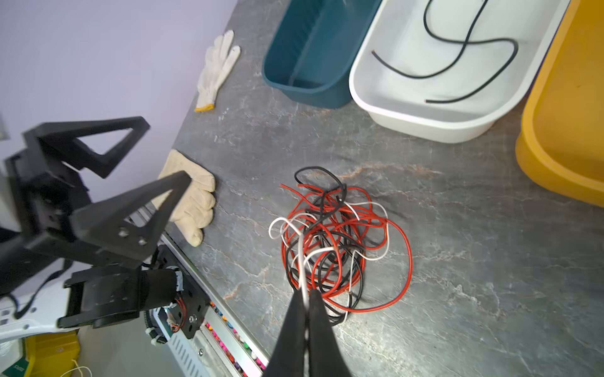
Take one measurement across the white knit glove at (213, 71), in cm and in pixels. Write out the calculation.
Actual size ≈ 21.4 cm
Endpoints: (194, 110), (233, 32)
Size in the image = √((233 − 194)² + (110 − 32)²) = 87 px
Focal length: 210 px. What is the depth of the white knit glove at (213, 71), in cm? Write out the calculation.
Depth = focal length × actual size / size in the image = 210 × 21.4 / 87 = 51.7 cm
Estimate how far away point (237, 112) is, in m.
0.459
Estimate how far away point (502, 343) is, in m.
0.189
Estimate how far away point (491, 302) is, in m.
0.199
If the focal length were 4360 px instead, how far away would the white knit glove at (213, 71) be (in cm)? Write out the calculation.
Depth = focal length × actual size / size in the image = 4360 × 21.4 / 87 = 1072.5 cm
